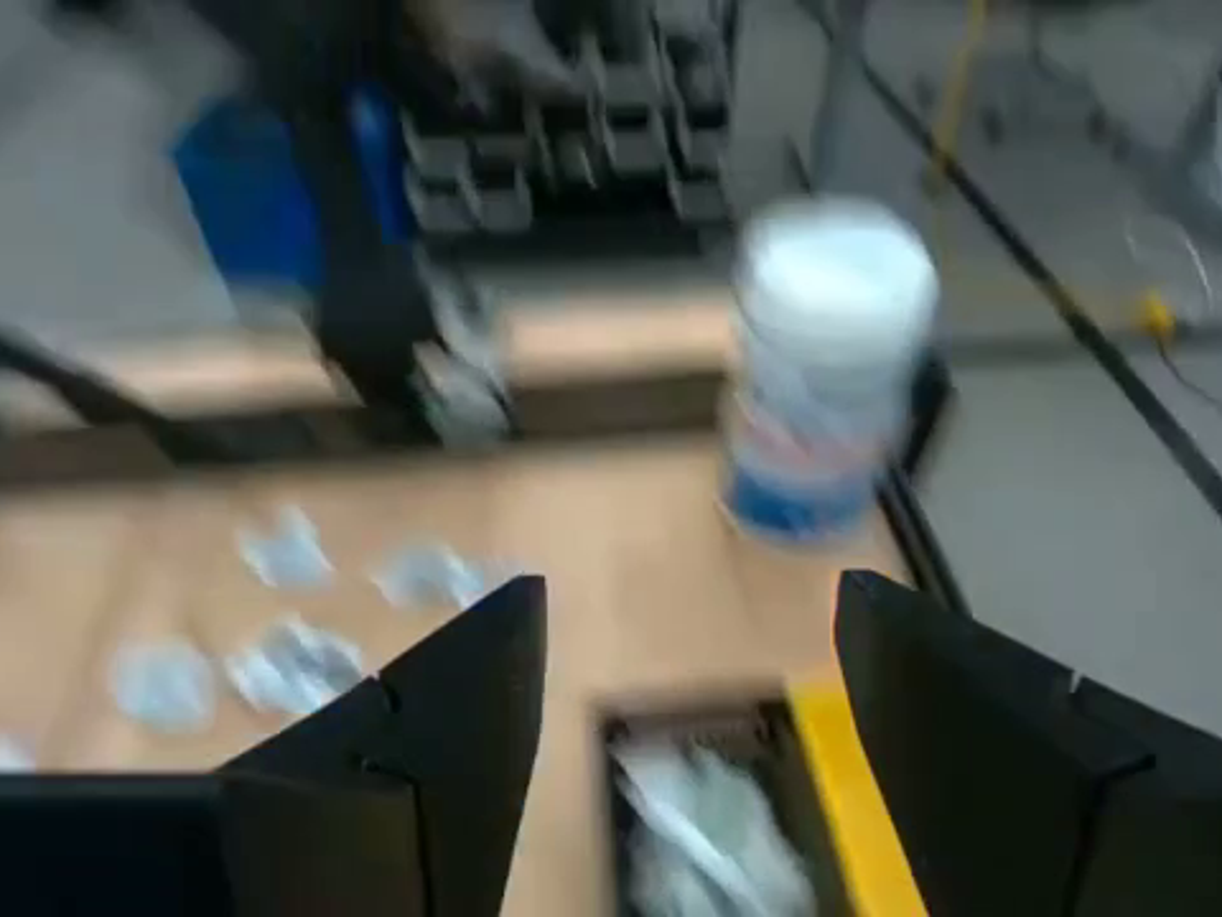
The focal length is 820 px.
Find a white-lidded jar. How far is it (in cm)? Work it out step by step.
Position in the image: (836, 268)
Opposite edges: (740, 365), (913, 376)
Size in pixels = sqrt((913 - 740)^2 + (376 - 365)^2) = 173 px
Real size: about 10.5 cm
Distance = focal length * real size / size in pixels = 820 * 10.5 / 173 = 49.8 cm
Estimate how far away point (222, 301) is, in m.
2.317
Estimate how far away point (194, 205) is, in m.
2.281
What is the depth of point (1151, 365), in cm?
218.2
